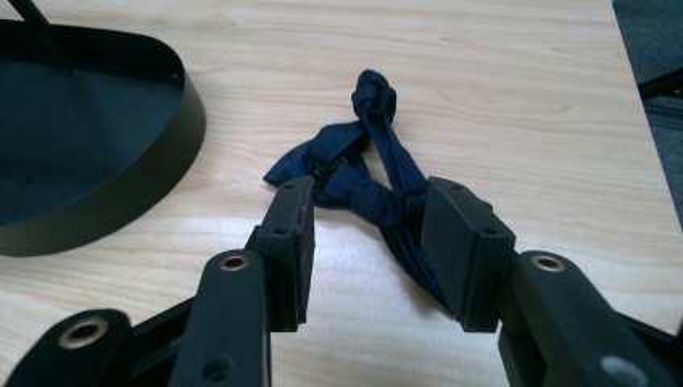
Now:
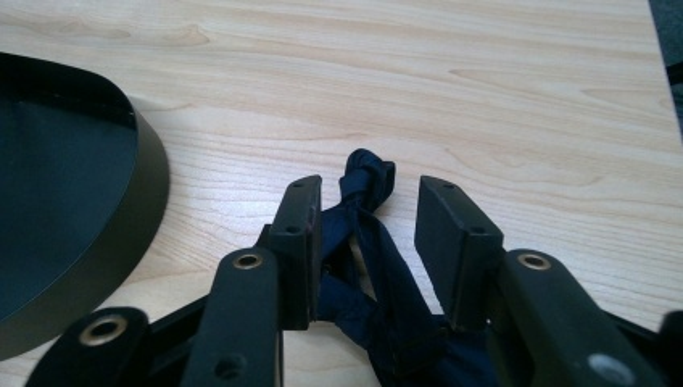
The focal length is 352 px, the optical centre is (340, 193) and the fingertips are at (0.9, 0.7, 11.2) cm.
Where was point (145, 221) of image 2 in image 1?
[185, 150]
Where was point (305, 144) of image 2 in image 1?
[320, 92]
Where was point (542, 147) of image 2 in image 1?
[518, 88]
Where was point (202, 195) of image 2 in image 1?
[233, 131]
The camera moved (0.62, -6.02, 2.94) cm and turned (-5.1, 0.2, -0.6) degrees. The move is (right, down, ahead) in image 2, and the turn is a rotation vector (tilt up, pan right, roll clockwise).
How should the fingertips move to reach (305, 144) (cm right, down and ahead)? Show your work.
Same point in image 1: (320, 92)
Lens distortion: small
With the camera's turn undone = (320, 92) rotated by (5.1, -0.2, 0.6) degrees = (319, 57)
Parallax in y = 57 - 144 = -87 px
Pixels from centre = 57 - 193 = -136 px
Depth = (focal length · move down - pixels from centre · move ahead) / parallax = (352 · (-6.02) - (-136) · 2.94) / (-87) = (-2119.04 - (-399.84)) / (-87) = -1719.2 / (-87) = 19.8 cm
Right of the camera = (x - centre x) · depth / focal length = (305 - 340) · 19.8 / 352 = -2.0 cm
Down from the camera = (y - centre y) · depth / focal length = (144 - 193) · 19.8 / 352 = -2.8 cm
From the fingertips = (right, down, depth) - fingertips = (-2.0, -2.8, 19.8) - (0.9, 0.7, 11.2) = (-2.9, -3.5, 8.6) cm
Would the fingertips close on that exact spot? no
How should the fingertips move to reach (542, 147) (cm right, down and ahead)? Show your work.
Same point in image 1: (518, 88)
Lens distortion: small
With the camera's turn undone = (518, 88) rotated by (5.1, -0.2, 0.6) degrees = (523, 55)
Parallax in y = 55 - 147 = -92 px
Pixels from centre = 55 - 193 = -138 px
Depth = (focal length · move down - pixels from centre · move ahead) / parallax = (352 · (-6.02) - (-138) · 2.94) / (-92) = (-2119.04 - (-405.72)) / (-92) = -1713.32 / (-92) = 18.6 cm
Right of the camera = (x - centre x) · depth / focal length = (542 - 340) · 18.6 / 352 = 10.7 cm
Down from the camera = (y - centre y) · depth / focal length = (147 - 193) · 18.6 / 352 = -2.4 cm
From the fingertips = (right, down, depth) - fingertips = (10.7, -2.4, 18.6) - (0.9, 0.7, 11.2) = (9.8, -3.1, 7.4) cm
Would the fingertips close on that exact spot? no
